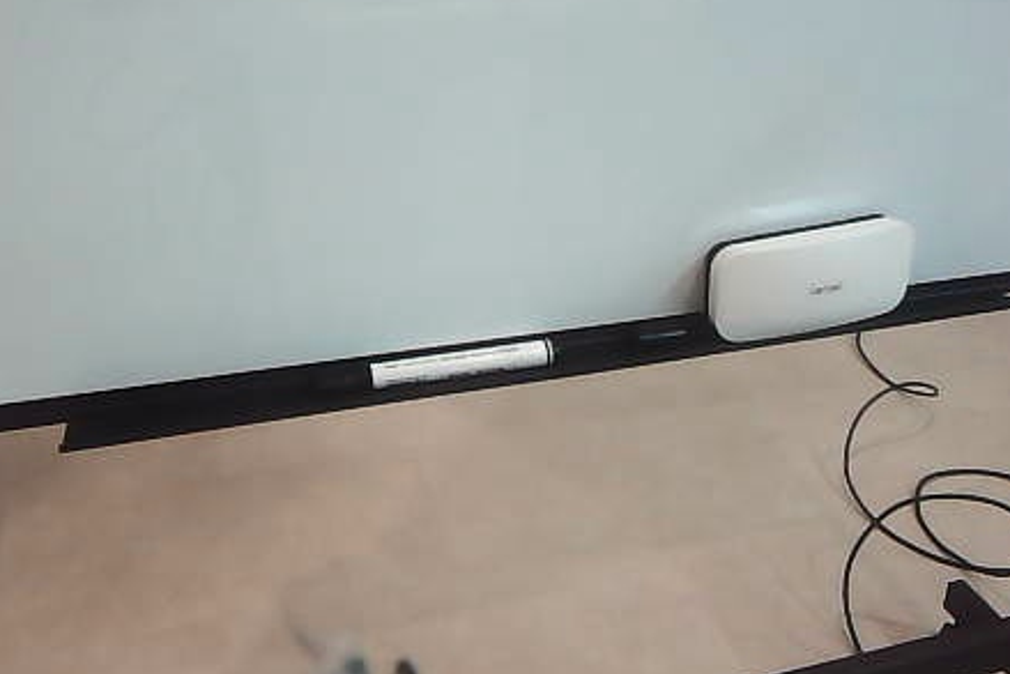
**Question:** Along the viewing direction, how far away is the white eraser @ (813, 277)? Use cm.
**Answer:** 61.8 cm from the camera.

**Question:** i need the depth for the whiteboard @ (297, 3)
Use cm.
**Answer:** About 49.9 cm.

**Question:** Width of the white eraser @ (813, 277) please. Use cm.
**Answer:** The white eraser @ (813, 277): about 6.4 cm.

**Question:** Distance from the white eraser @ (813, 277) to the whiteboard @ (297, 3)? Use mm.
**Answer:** Roughly 335 mm.

